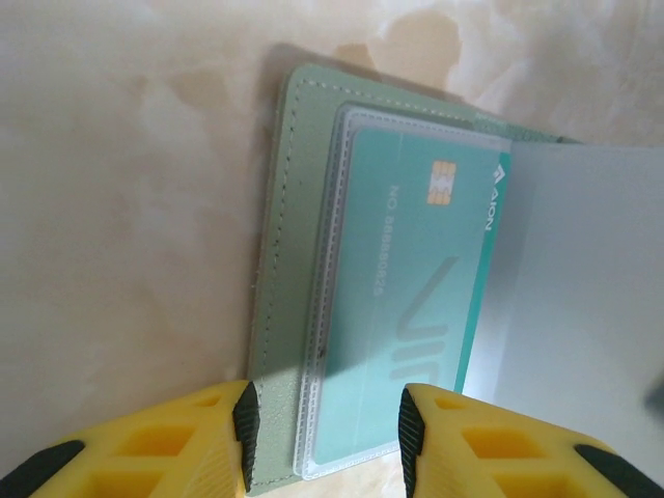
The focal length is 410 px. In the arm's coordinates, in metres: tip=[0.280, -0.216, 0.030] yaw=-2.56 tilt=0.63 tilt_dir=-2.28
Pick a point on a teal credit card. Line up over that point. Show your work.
Teal credit card: at (422, 196)
Going straight down, the gripper lands at: (312, 386)
Error right in the picture ≈ 0.031 m
Error up in the picture ≈ 0.044 m
Picture right, in the arm's axes = (cos(yaw), sin(yaw)) = (cos(-2.56), sin(-2.56)) = (-0.836, -0.549)
Picture up, in the arm's axes = (-sin(yaw), cos(yaw)) = (0.549, -0.836)
Move = error right * picture right + error up * picture up = 0.031 * (-0.836, -0.549) + 0.044 * (0.549, -0.836) = (-0.002, -0.054) m
Goal = tip + move = (0.280, -0.216) + (-0.002, -0.054) = (0.278, -0.270) m
Distance to move = sqrt((-0.002)^2 + (-0.054)^2) = 0.054 m
Lined up before moving (within 0.02 m)? 0.054 >= 0.02, so no
